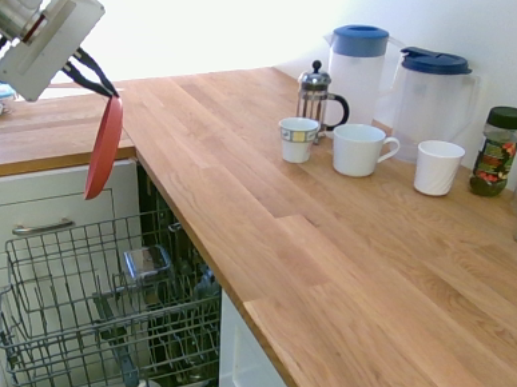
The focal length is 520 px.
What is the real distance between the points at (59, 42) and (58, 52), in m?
0.02
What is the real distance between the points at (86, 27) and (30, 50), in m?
0.10
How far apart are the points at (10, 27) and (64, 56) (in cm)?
9.1
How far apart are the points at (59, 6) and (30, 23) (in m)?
0.05
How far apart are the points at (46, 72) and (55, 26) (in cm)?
7.3
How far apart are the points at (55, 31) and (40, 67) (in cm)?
6.1
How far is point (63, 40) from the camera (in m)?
0.82
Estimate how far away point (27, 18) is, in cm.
77.8
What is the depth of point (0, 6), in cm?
76.2
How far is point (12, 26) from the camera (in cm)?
77.9
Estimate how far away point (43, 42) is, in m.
0.82
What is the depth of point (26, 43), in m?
0.81
